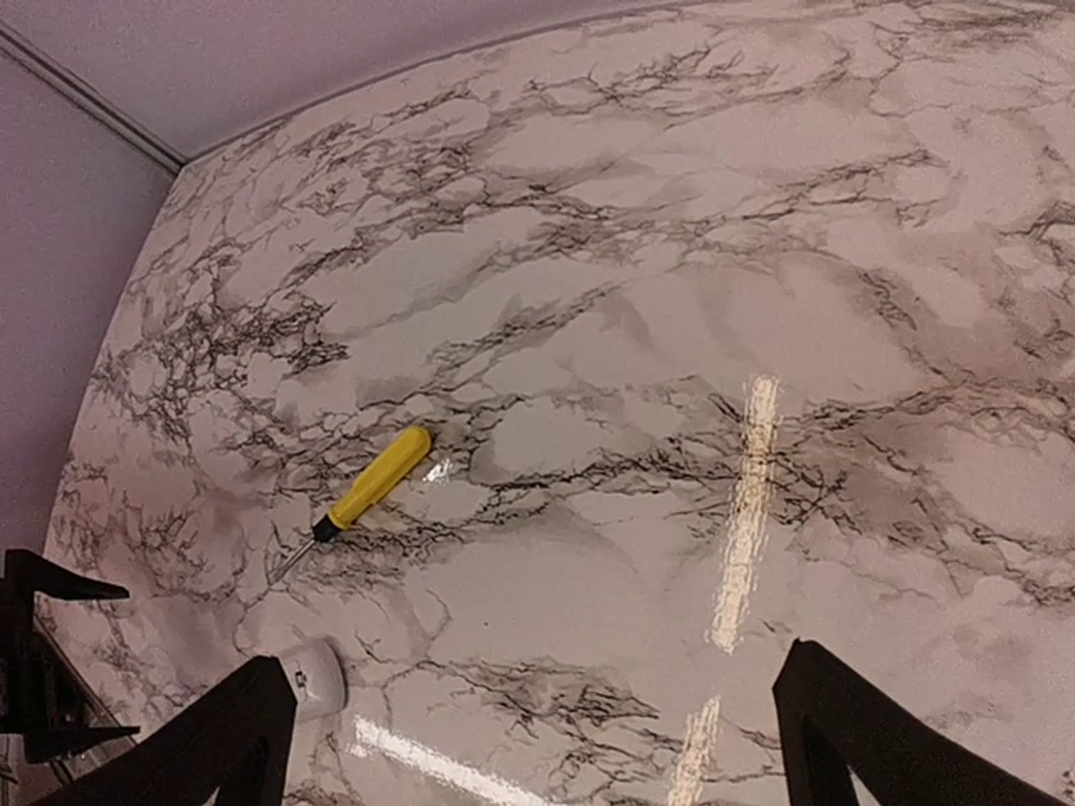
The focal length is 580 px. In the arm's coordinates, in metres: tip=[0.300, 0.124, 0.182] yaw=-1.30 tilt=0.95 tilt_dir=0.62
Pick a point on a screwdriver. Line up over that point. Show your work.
Screwdriver: pixel (397, 460)
Going straight down, the gripper lands at: (696, 647)
Gap right in the picture ≈ -0.161 m
Gap up in the picture ≈ 0.108 m
Picture right, in the arm's axes = (cos(yaw), sin(yaw)) = (cos(-1.30), sin(-1.30)) = (0.267, -0.964)
Picture up, in the arm's axes = (-sin(yaw), cos(yaw)) = (0.964, 0.267)
Move = gap right * picture right + gap up * picture up = -0.161 * (0.267, -0.964) + 0.108 * (0.964, 0.267) = (0.061, 0.184) m
New position = tip + move = (0.300, 0.124) + (0.061, 0.184) = (0.361, 0.308) m
Distance to move = sqrt(0.061^2 + 0.184^2) = 0.194 m
Lined up before the move (within 0.02 m)? 0.194 >= 0.02, so no
